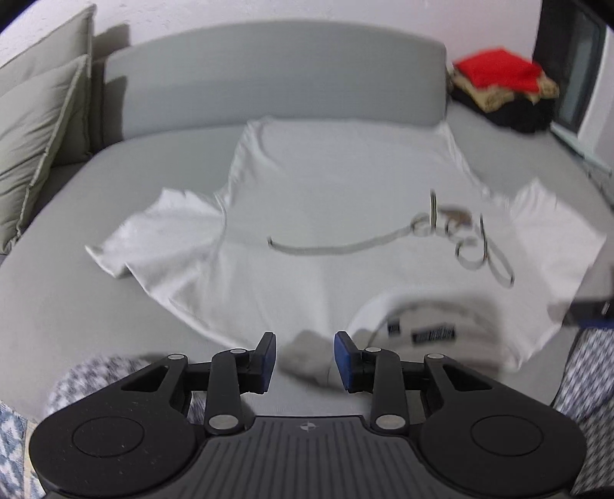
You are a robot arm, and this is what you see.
**Question:** What's the 3D distance the spot at [227, 131] to the white t-shirt at [326, 184]? Reply in plain English.
**Answer:** Just about 28.9cm.

**Question:** I want the one farther from the camera, the white t-shirt at [326, 184] or the spot at [227, 131]. Reply in plain English.
**Answer:** The spot at [227, 131], it's more distant.

**Question:** Which is at less depth: the spot at [531, 346] or the spot at [536, 291]? Reply in plain English.
**Answer:** The spot at [531, 346] is in front.

**Question:** Is the spot at [451, 148] located more distant from the camera compared to the spot at [253, 278]?
**Answer:** yes

**Question:** What distance separates the spot at [109, 118] from the camera? Reply in plain English.
**Answer:** 50.4cm or so.

**Question:** Camera-to-spot at [260, 196] range? Reply in plain English.
**Answer:** Estimated at 34.2cm.

